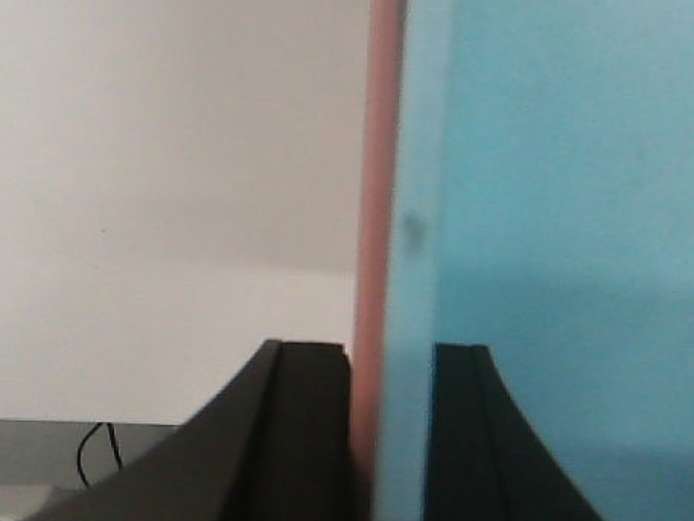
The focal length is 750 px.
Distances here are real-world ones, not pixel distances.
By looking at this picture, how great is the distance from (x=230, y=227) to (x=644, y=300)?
6.91 inches

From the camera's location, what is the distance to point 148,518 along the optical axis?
6.9cm

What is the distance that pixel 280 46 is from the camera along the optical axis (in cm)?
28.0

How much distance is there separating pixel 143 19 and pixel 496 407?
229 millimetres

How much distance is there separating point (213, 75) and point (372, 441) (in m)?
0.225

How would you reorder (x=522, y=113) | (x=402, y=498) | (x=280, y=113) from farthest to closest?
(x=280, y=113)
(x=522, y=113)
(x=402, y=498)

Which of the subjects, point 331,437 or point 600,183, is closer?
point 331,437

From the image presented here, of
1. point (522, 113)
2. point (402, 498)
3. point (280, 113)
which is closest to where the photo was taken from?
point (402, 498)

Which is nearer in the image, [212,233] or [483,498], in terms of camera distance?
[483,498]

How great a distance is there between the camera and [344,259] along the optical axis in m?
0.305

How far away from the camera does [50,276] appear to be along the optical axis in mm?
304

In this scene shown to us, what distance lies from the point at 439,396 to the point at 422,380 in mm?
18

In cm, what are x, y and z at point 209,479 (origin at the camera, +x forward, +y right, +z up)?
(7.6, -1.4, -2.2)

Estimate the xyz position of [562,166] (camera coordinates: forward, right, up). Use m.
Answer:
(0.164, 0.048, 0.021)

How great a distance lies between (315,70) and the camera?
11.11 inches

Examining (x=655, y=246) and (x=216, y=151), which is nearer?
(x=655, y=246)

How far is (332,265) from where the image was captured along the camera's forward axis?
30.6cm

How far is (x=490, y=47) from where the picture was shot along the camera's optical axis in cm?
15.8

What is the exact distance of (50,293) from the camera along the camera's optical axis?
30.6 cm

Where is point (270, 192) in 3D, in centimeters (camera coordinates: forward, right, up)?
(29.7, -3.1, 2.7)

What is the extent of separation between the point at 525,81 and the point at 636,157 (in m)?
0.030

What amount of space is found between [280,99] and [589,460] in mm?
175

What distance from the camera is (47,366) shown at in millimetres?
315
